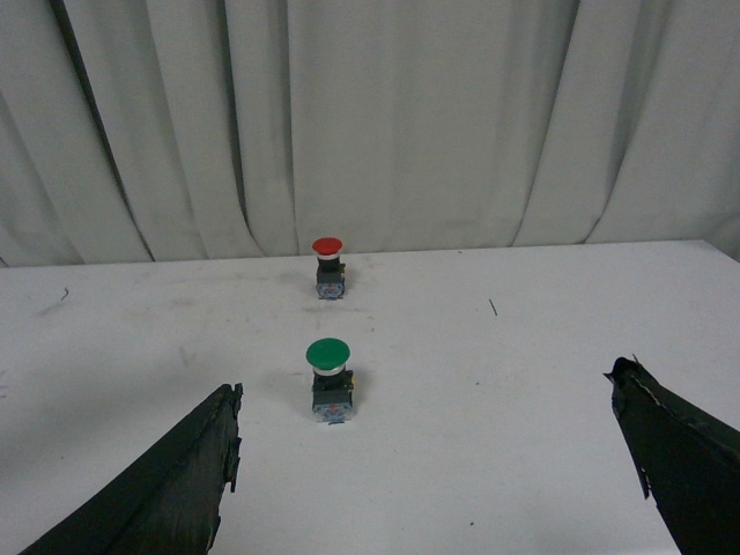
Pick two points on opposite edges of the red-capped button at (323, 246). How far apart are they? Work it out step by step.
Actual size ≈ 3.6 cm
Opposite edges: (312, 246), (341, 246)
Size in the image = 341 - 312 = 29 px
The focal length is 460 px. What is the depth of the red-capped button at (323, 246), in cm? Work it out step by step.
Distance = focal length × actual size / size in the image = 460 × 3.6 / 29 = 57.1 cm
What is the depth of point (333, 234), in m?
0.688
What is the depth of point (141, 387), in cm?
47.5
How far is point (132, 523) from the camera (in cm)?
6.3
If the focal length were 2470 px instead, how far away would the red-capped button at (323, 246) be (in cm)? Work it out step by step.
Distance = focal length × actual size / size in the image = 2470 × 3.6 / 29 = 306.6 cm
